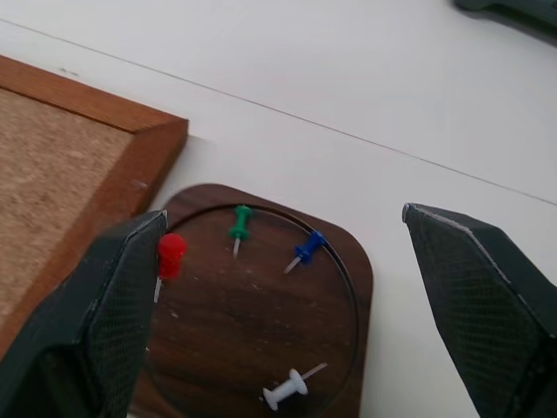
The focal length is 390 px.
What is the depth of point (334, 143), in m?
0.224
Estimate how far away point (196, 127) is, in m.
0.206
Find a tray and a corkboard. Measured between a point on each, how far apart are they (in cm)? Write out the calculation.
Tray: at (264, 339), depth ≈ 13.6 cm
Corkboard: at (26, 160), depth ≈ 15.8 cm
Gap across the image ≈ 11.5 cm
Depth gap = 15.8 - 13.6 = 2.2 cm
Total distance = √(gap across the image² + depth gap²) = √(11.5² + 2.2²) = 11.7 cm
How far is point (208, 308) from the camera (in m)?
0.139
